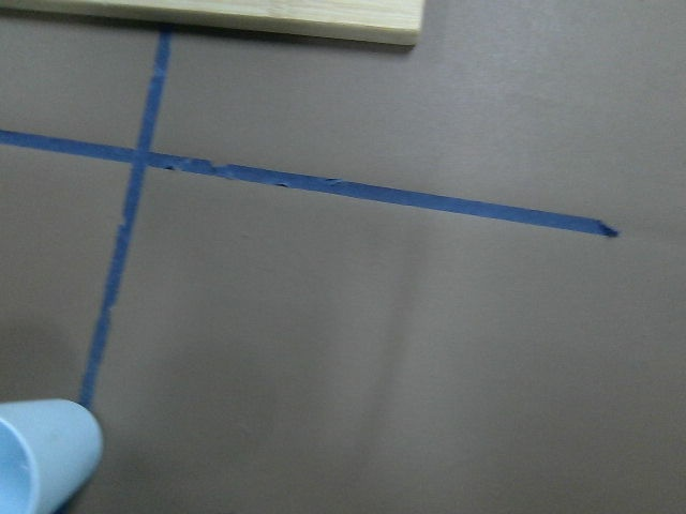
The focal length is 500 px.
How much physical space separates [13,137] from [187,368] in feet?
0.658

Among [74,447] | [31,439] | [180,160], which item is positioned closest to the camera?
[31,439]

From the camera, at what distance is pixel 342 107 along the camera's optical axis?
0.338 metres

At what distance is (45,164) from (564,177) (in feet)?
1.152

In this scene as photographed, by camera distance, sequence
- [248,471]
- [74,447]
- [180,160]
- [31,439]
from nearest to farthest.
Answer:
[31,439]
[74,447]
[248,471]
[180,160]

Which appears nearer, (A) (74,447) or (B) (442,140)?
(A) (74,447)

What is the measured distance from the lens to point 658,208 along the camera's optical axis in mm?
327

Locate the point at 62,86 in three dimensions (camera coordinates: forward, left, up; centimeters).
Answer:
(34.3, 19.6, 11.8)

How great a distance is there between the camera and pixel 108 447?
0.318 metres

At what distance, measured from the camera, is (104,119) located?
1.117 feet

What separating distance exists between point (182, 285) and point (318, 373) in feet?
0.351

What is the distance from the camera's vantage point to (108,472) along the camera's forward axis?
0.317 metres

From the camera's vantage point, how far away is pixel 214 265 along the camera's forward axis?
329 mm

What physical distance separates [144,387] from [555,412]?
10.45 inches

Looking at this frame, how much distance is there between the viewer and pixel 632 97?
13.19 inches

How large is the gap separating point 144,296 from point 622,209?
0.321 metres

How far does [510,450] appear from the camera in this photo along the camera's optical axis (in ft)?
1.031

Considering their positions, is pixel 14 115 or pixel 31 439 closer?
pixel 31 439

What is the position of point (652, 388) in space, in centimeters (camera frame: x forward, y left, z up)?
(31.6, -19.7, -8.5)

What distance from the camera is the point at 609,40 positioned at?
13.36 inches

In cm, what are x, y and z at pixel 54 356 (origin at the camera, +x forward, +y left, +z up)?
(32.5, 19.1, -6.6)

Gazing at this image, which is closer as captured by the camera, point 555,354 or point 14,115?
point 555,354

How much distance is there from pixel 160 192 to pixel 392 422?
21.6 cm
